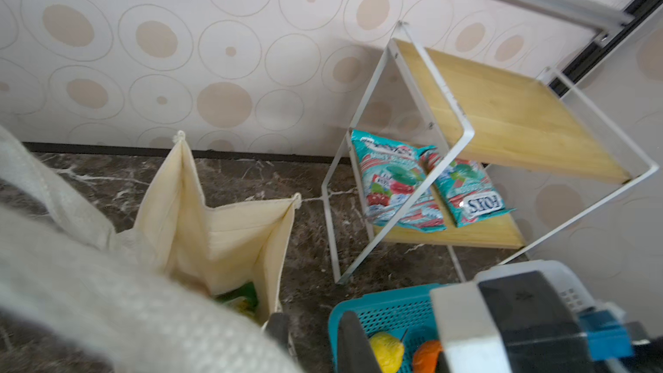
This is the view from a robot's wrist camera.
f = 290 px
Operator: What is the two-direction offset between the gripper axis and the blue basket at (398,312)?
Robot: Right 0.138 m, down 0.305 m
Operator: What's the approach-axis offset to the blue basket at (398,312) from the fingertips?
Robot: About 0.244 m
